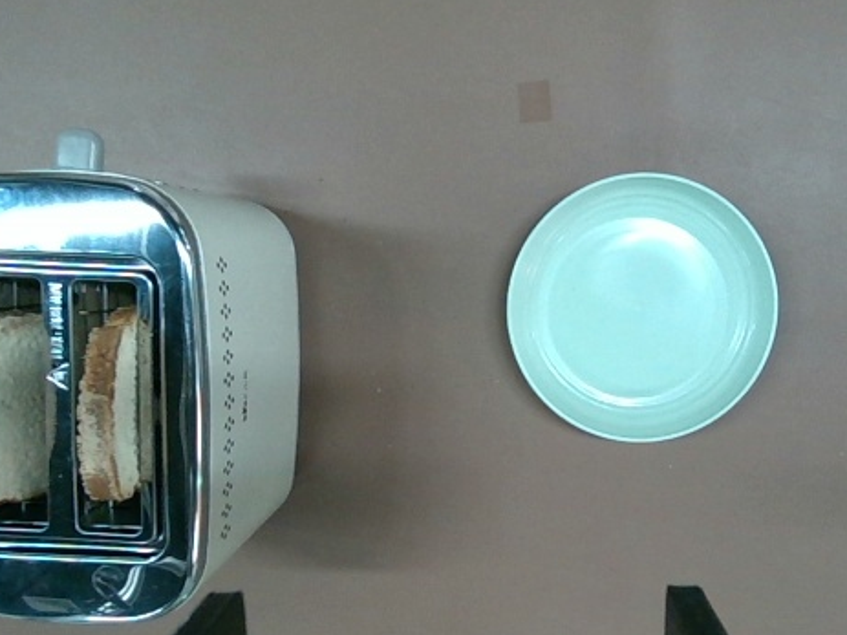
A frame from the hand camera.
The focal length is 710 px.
Is the blue plate near 643,302 too wide relative to a 3.8 inches gripper opening? (Y/N) Answer: Y
left or right: which way must the blue plate near 643,302 shift to be centred horizontally in the frame? Answer: Left
